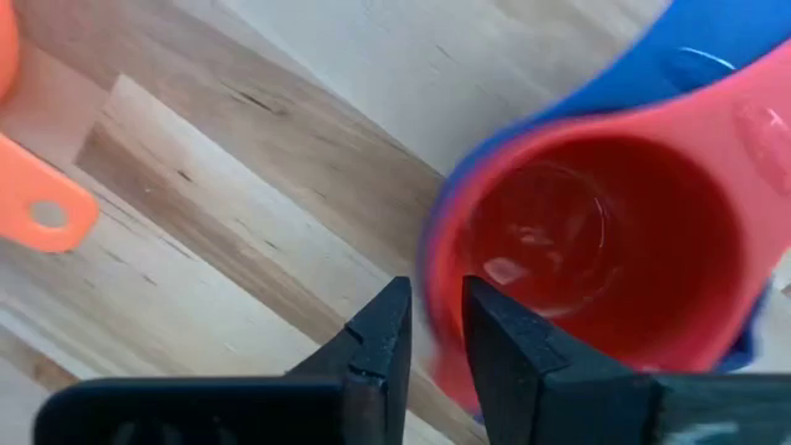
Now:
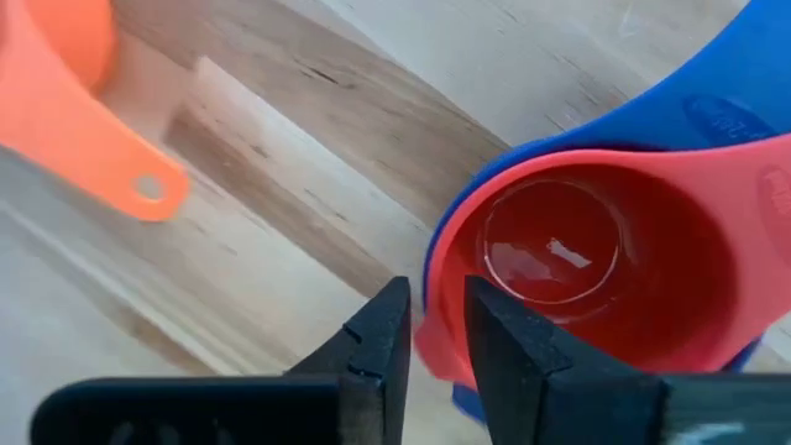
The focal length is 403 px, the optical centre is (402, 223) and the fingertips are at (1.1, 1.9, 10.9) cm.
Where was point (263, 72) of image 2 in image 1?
[189, 94]
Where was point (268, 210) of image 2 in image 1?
[194, 239]
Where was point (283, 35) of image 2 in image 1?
[209, 57]
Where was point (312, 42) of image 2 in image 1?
[241, 66]
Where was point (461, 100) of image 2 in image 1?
[396, 132]
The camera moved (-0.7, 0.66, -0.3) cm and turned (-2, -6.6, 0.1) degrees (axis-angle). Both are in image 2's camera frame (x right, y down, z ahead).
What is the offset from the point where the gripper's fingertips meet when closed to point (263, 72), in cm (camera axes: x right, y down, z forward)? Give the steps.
Match in image 1: (189, 94)
Lens distortion: small, but the shift is too small to rely on once the turn is undone
Estimated depth ~ 16.0 cm
Right of the camera = (x - centre x) * depth / focal length = (263 - 402) * 16.0 / 403 = -5.5 cm
Down from the camera = (y - centre y) * depth / focal length = (72 - 223) * 16.0 / 403 = -6.0 cm
From the fingertips = (right, down, depth) - fingertips = (-5.5, -6.0, 16.0) - (1.1, 1.9, 10.9) = (-6.6, -7.9, 5.1) cm
Would closing now pinch that exact spot? no
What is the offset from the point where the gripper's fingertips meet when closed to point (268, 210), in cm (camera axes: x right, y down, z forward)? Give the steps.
Match in image 1: (194, 239)
Lens distortion: small, but the shift is too small to rely on once the turn is undone
Estimated depth ~ 17.6 cm
Right of the camera = (x - centre x) * depth / focal length = (268 - 402) * 17.6 / 403 = -5.9 cm
Down from the camera = (y - centre y) * depth / focal length = (210 - 223) * 17.6 / 403 = -0.6 cm
From the fingertips = (right, down, depth) - fingertips = (-5.9, -0.6, 17.6) - (1.1, 1.9, 10.9) = (-7.0, -2.5, 6.7) cm
Would closing now pinch that exact spot? no
